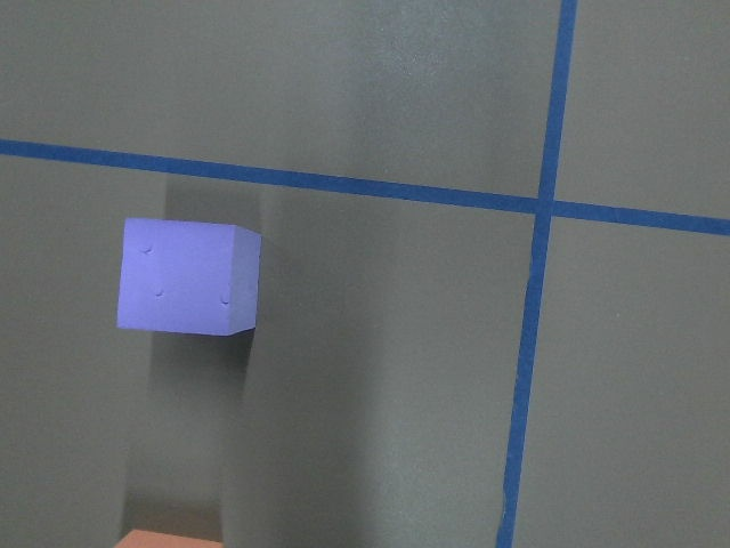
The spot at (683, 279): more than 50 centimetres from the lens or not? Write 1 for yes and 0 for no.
0
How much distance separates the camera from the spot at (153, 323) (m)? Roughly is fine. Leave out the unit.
0.28
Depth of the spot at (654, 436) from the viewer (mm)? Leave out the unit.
332
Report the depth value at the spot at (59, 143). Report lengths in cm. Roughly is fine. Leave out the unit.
35
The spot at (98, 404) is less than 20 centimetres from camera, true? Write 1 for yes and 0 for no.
0
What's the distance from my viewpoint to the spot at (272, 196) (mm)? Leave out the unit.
344
